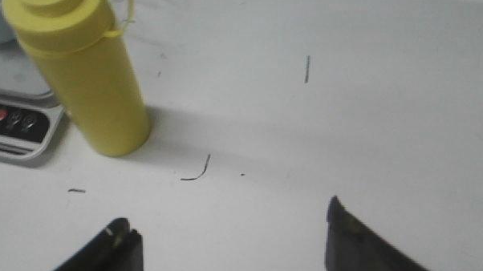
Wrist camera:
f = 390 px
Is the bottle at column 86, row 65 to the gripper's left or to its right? left
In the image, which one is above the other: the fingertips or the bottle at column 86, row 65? the bottle at column 86, row 65
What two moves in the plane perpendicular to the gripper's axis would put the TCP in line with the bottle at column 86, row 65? left 9.3 centimetres, up 2.3 centimetres
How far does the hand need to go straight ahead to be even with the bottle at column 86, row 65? 15.8 centimetres
